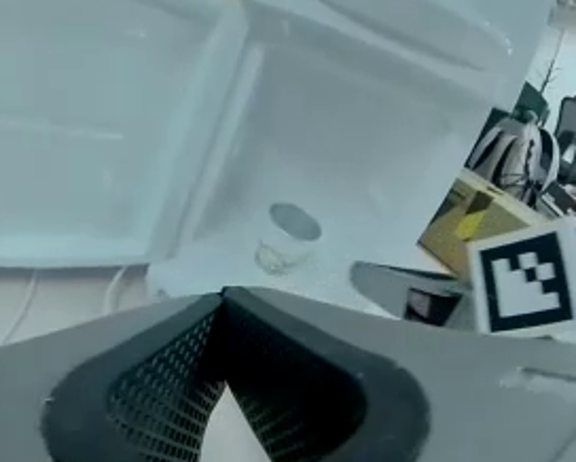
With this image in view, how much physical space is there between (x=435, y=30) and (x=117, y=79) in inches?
11.21

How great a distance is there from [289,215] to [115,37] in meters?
0.284

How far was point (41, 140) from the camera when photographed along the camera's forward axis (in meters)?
0.220

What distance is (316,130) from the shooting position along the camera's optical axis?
340 mm

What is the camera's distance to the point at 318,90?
1.010ft

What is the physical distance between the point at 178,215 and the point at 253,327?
301mm

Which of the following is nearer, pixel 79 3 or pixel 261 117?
pixel 79 3

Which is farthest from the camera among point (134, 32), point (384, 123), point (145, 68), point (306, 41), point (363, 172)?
point (363, 172)

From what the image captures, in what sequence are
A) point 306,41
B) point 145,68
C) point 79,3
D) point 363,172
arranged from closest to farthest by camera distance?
point 79,3
point 145,68
point 306,41
point 363,172

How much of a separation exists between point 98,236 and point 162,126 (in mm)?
150

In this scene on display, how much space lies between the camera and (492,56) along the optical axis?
251 millimetres

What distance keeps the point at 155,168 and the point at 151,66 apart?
0.374 feet

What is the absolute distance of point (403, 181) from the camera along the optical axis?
36.6 centimetres

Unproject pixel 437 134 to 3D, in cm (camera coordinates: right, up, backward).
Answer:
(16.3, 9.3, -33.1)

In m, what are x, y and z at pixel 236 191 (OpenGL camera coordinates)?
(-0.063, 0.047, -0.396)

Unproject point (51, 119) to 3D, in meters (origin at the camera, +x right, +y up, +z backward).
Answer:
(-0.203, 0.085, -0.215)

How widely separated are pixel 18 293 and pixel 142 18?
33.8 centimetres

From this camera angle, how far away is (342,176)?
372 millimetres

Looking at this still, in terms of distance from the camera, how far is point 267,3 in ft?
0.754

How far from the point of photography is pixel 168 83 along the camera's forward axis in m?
0.260

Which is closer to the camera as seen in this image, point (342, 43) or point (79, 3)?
point (79, 3)

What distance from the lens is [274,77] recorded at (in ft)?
1.006

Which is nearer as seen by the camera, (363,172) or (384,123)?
(384,123)
